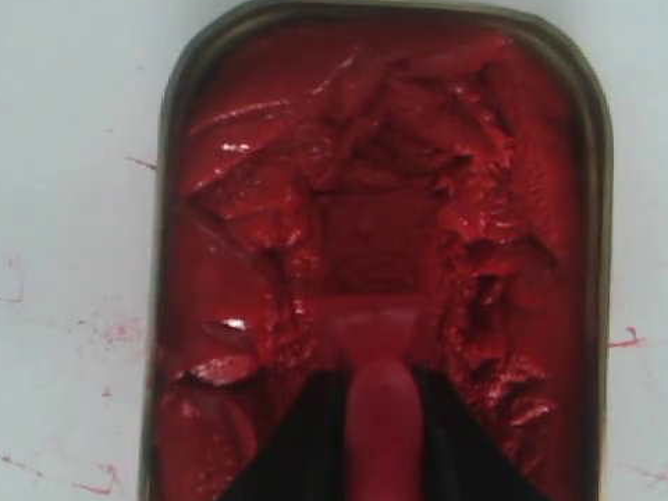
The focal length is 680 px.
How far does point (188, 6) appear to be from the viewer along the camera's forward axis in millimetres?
132

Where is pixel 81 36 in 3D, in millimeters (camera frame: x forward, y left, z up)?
(132, 47, 40)

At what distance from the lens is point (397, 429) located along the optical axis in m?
0.093

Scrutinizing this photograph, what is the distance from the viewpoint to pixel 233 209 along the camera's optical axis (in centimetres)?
11.5

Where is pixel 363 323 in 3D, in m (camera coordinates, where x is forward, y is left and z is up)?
(0.111, -0.005, -0.012)

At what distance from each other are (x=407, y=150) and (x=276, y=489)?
0.059 meters

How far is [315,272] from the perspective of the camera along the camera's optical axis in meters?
0.114

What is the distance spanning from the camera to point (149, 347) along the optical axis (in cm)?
13.2

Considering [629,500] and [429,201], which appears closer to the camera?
[429,201]

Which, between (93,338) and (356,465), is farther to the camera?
(93,338)

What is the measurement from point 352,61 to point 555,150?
0.124 feet

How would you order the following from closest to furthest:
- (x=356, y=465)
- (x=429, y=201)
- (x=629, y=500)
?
1. (x=356, y=465)
2. (x=429, y=201)
3. (x=629, y=500)

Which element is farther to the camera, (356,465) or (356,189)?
(356,189)

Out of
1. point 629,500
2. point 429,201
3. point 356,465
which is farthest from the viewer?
point 629,500

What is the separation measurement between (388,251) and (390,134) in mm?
20

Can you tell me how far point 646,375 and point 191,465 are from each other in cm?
8.7

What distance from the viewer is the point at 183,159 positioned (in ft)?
0.384

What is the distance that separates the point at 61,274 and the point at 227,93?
47 millimetres

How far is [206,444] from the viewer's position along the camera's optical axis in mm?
113

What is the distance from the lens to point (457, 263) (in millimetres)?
113

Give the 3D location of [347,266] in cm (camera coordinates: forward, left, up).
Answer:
(11.4, -0.2, -0.3)

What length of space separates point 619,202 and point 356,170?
0.056m

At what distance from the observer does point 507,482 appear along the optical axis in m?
0.081
